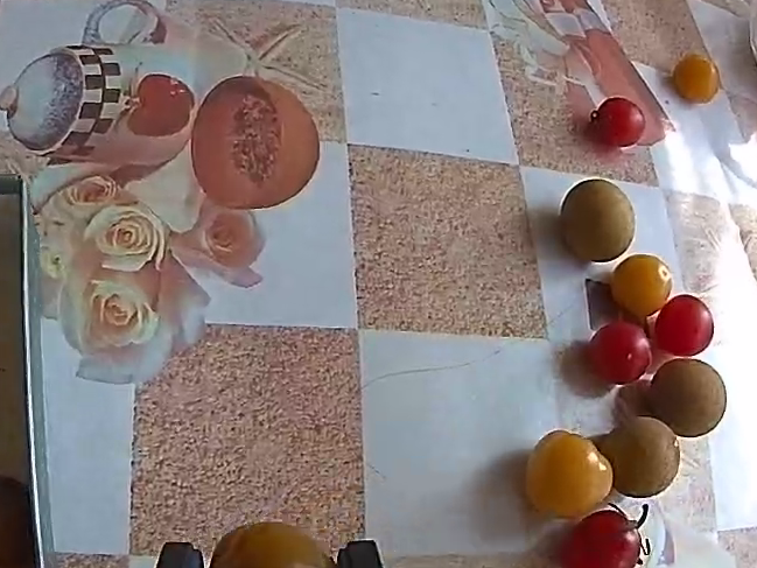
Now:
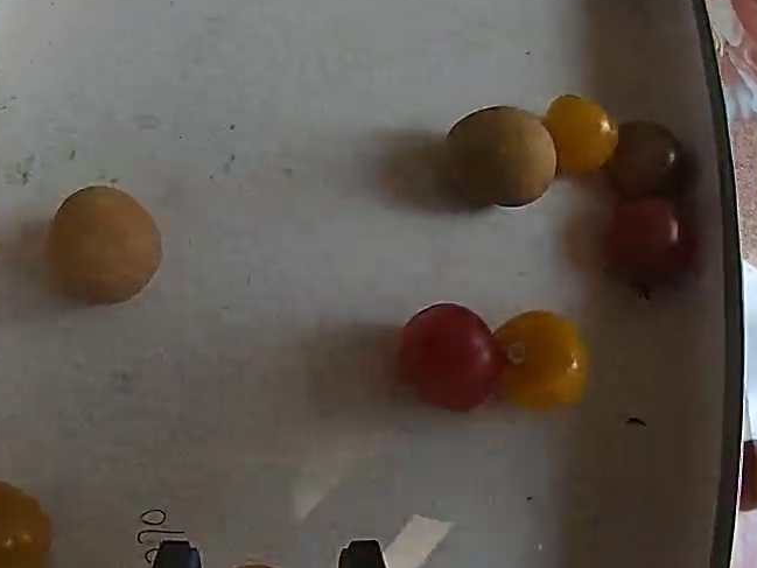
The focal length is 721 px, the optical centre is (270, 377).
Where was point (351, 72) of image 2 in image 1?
out of view
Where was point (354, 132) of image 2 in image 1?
out of view
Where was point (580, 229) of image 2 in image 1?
out of view
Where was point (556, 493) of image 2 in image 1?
out of view
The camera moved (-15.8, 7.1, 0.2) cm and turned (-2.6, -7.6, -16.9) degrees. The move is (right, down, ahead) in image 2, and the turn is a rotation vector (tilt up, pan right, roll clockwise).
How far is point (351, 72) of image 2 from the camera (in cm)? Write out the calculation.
Match in image 1: out of view, so can't triangulate
Depth by eye ≈ 18.2 cm
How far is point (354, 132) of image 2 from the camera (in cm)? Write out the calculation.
Match in image 1: out of view, so can't triangulate
Depth by eye ≈ 17.8 cm
